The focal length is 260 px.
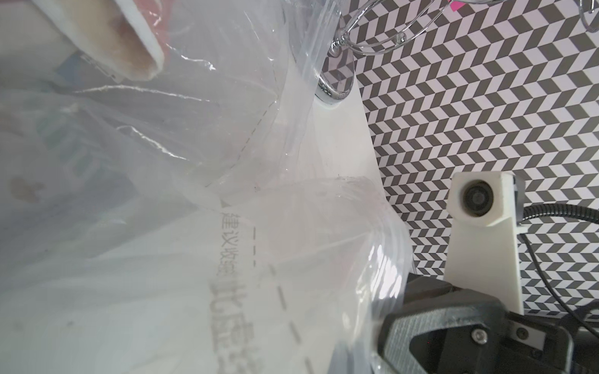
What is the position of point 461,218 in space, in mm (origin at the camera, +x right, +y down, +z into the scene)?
(102, 19, 150)

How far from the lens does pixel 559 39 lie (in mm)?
371

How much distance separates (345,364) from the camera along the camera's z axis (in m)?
0.074

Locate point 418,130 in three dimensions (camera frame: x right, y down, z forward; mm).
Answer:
(267, -116, 545)

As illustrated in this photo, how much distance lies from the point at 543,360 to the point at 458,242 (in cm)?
6.8

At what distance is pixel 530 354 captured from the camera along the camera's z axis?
11.3 centimetres

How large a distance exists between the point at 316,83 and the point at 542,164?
45.9cm

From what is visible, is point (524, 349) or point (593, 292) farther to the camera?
point (593, 292)

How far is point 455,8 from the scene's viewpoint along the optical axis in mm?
427

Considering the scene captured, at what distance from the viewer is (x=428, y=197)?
1.972 ft

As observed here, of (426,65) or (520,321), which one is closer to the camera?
(520,321)

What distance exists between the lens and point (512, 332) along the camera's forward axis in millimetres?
123

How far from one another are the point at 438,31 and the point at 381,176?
30.9cm

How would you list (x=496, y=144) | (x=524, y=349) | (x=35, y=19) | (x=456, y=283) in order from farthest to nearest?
(x=496, y=144), (x=456, y=283), (x=35, y=19), (x=524, y=349)

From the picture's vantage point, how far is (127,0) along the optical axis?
0.154m

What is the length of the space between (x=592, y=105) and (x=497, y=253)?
47.4 centimetres

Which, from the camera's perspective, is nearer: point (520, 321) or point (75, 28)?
point (520, 321)

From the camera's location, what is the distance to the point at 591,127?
1.280 ft

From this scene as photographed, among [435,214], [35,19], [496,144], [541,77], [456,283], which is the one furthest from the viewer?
[435,214]

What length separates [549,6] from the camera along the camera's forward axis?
0.363 metres

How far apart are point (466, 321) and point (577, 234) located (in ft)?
2.094

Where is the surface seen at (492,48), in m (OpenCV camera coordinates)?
(0.339, -0.228, 0.420)

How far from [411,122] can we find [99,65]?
0.531m
